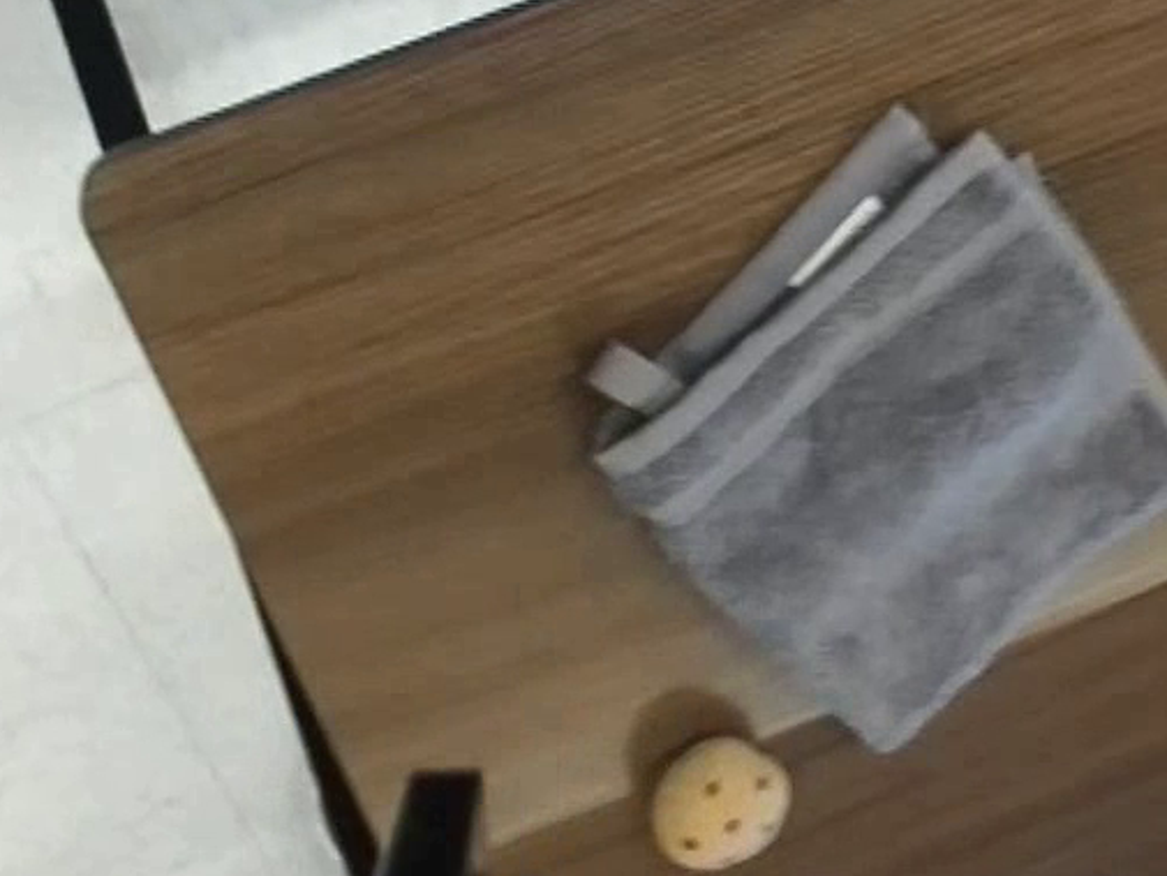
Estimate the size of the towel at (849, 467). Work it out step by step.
True size ~ 17.5 cm
Endpoints: (699, 594), (1096, 262)
Apparent size = sqrt((1096 - 699)**2 + (594 - 262)**2) = 518 px
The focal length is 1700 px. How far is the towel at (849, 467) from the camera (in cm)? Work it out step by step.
Depth = focal length * true size / apparent size = 1700 * 17.5 / 518 = 57.4 cm
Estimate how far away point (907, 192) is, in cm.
56.7
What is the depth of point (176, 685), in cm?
129.0
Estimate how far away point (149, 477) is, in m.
1.211
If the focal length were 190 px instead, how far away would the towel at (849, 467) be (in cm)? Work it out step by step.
Depth = focal length * true size / apparent size = 190 * 17.5 / 518 = 6.4 cm
